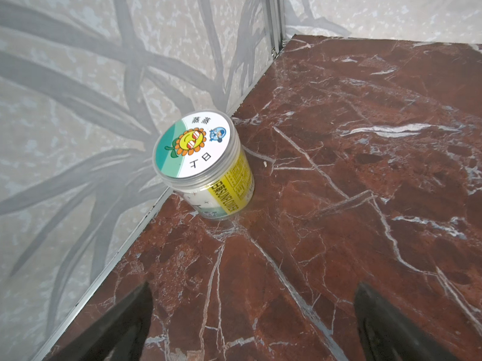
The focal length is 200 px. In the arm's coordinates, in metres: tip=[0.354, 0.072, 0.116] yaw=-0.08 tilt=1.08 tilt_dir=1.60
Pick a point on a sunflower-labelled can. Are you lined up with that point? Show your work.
Sunflower-labelled can: at (200, 161)
Where the gripper would land, going straight down: (276, 310)
Offset right in the image ≈ -0.050 m
Offset up in the image ≈ 0.099 m
Image right, in the arm's axes = (cos(yaw), sin(yaw)) = (cos(-0.08), sin(-0.08)) = (0.997, -0.080)
Image up, in the arm's axes = (-sin(yaw), cos(yaw)) = (0.080, 0.997)
Move = offset right × image right + offset up × image up = -0.050 × (0.997, -0.080) + 0.099 × (0.080, 0.997) = (-0.042, 0.103) m
New position = tip + move = (0.354, 0.072) + (-0.042, 0.103) = (0.312, 0.175) m
Length of the move = √((-0.042)² + 0.103²) = 0.111 m
Lined up (within 0.02 m)? 0.111 ≥ 0.02, so no
